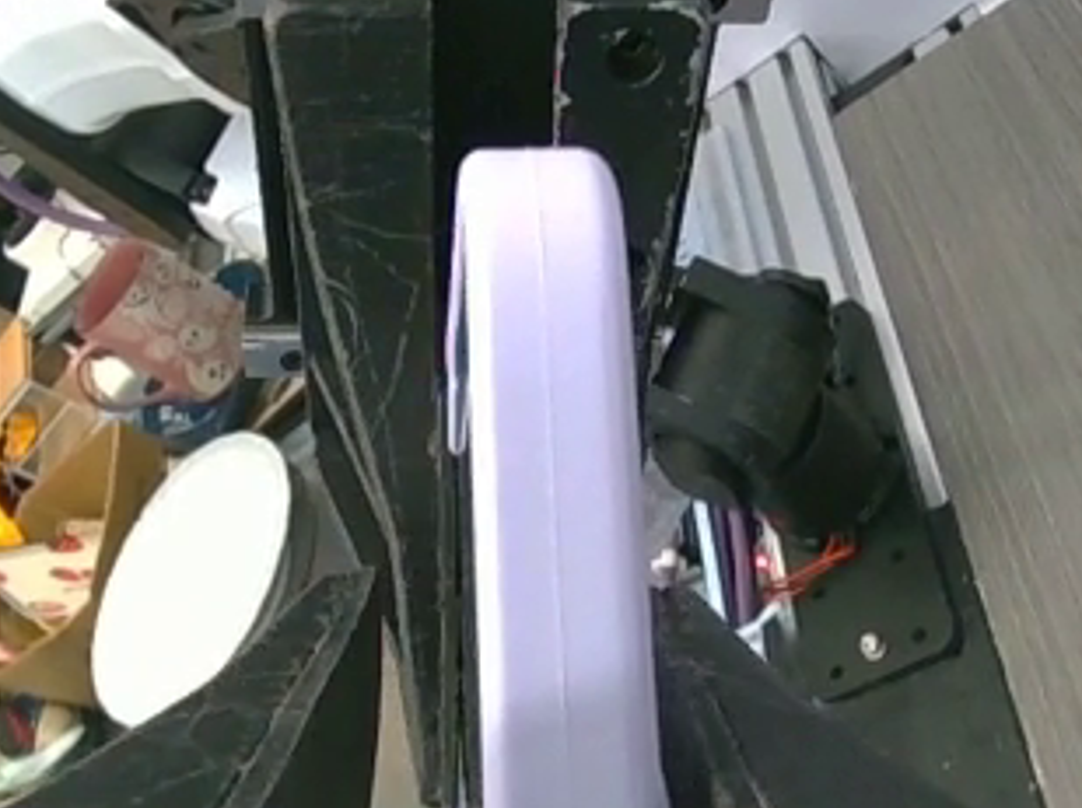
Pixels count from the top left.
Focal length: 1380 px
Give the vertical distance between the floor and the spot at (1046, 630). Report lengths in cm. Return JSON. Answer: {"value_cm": 0.0}
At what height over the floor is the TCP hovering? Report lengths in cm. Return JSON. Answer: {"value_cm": 38.4}
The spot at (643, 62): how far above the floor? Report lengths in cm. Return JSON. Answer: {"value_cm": 37.8}
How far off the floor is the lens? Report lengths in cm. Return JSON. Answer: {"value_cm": 47.6}
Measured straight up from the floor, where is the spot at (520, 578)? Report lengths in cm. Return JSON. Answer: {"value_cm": 41.7}
